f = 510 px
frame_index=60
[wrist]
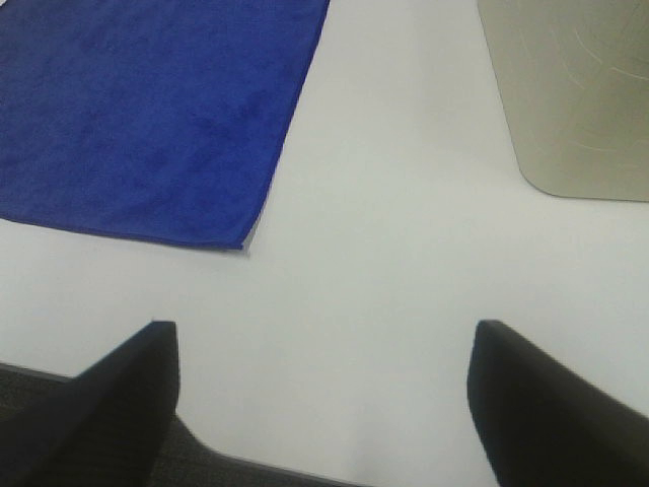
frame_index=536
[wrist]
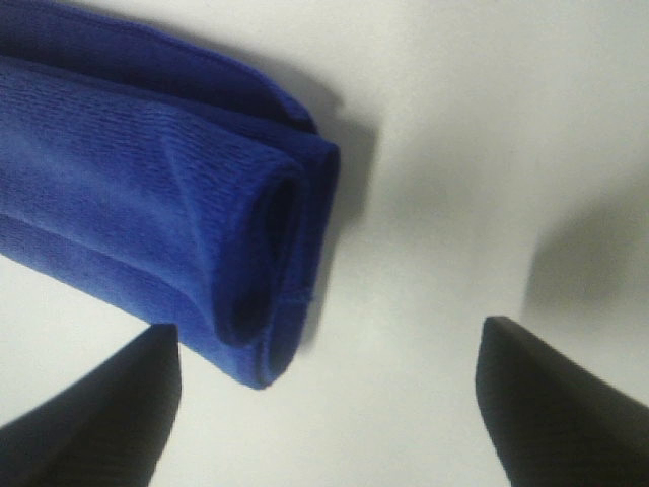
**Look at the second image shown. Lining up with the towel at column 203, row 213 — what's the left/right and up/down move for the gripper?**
Correction is 1.1 inches left and 1.3 inches up.

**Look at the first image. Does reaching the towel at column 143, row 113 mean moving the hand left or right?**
Confirmed: left.

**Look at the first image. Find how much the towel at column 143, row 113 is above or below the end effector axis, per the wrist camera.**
0.3 inches up relative to the gripper axis.

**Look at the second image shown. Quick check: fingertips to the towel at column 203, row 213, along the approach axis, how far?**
Close to 0.5 inches.

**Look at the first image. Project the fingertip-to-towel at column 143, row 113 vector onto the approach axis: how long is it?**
Roughly 13.6 inches ahead of the tips.

